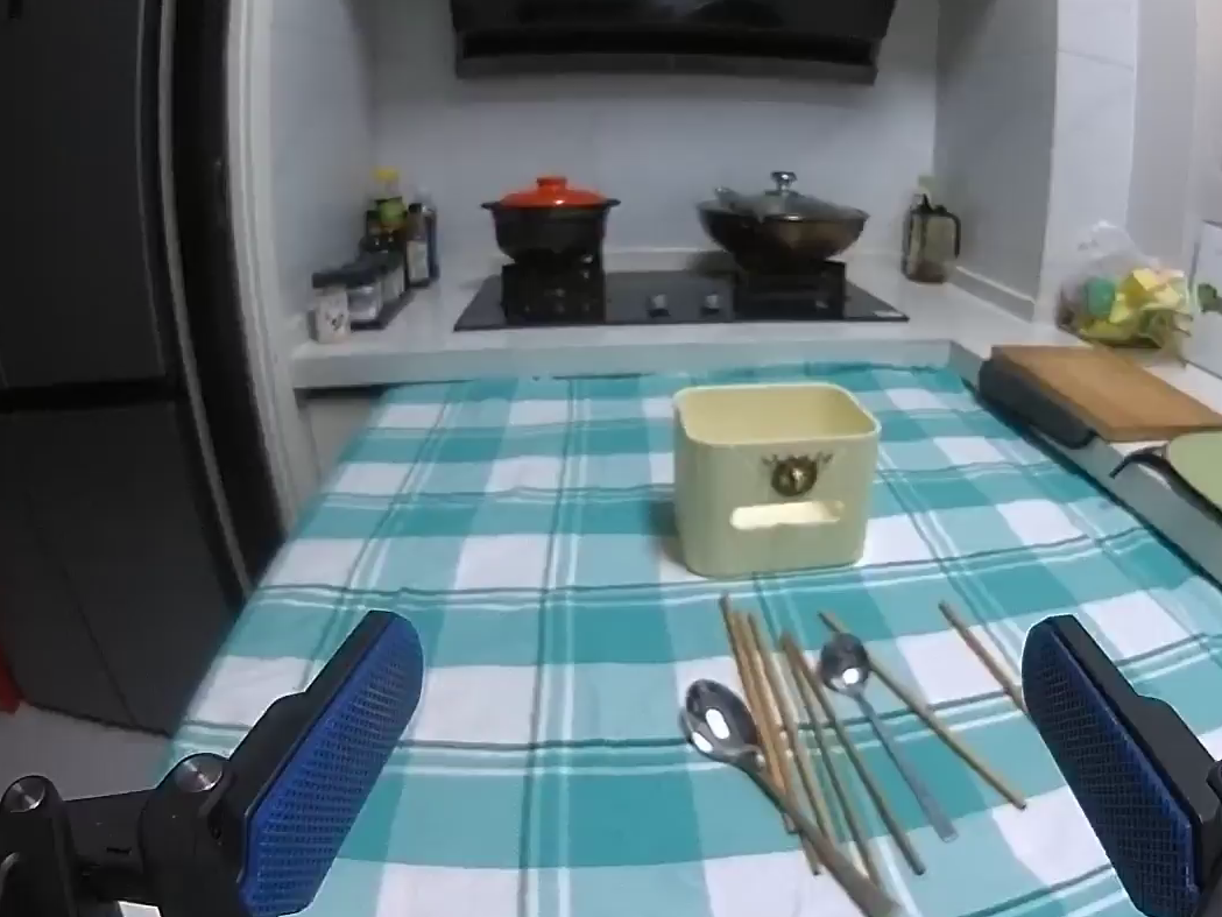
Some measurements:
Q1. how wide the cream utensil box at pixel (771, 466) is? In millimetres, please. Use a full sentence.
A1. In reality, the cream utensil box at pixel (771, 466) is 165 mm wide.

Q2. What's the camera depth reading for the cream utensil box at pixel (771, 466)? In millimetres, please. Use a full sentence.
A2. The estimated depth of the cream utensil box at pixel (771, 466) from the camera is 560 mm.

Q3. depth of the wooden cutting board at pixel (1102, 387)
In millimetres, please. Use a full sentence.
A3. The distance from the camera to the wooden cutting board at pixel (1102, 387) is 839 mm.

